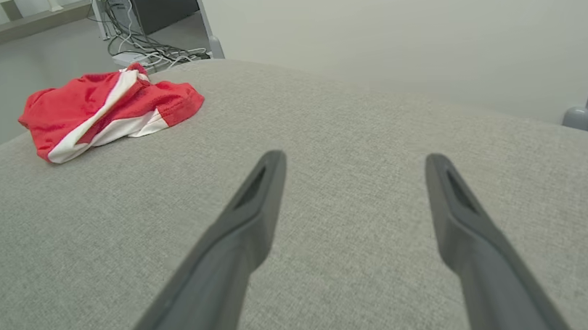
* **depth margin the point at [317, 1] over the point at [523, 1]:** 283 millimeters
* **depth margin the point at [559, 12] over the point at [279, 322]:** 239 millimeters
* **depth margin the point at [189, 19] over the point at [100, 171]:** 1981 millimeters
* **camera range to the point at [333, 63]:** 815 millimeters
